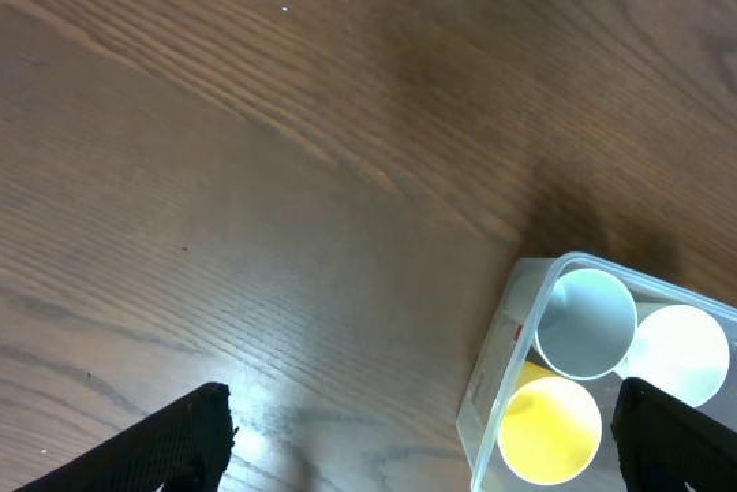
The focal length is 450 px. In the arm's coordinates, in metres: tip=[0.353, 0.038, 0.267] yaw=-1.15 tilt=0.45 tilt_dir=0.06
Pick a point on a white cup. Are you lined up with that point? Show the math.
White cup: pixel (678, 353)
Going straight down, the gripper lands at: (358, 274)
Offset right in the image ≈ 0.231 m
Offset up in the image ≈ -0.051 m
Image right, in the arm's axes = (cos(yaw), sin(yaw)) = (cos(-1.15), sin(-1.15)) = (0.408, -0.913)
Image up, in the arm's axes = (-sin(yaw), cos(yaw)) = (0.913, 0.408)
Move = offset right × image right + offset up × image up = 0.231 × (0.408, -0.913) + (-0.051) × (0.913, 0.408) = (0.048, -0.232) m
New position = tip + move = (0.353, 0.038) + (0.048, -0.232) = (0.401, -0.194) m
Distance to move = √(0.048² + (-0.232)²) = 0.237 m
Lined up (within 0.02 m)? 0.237 ≥ 0.02, so no
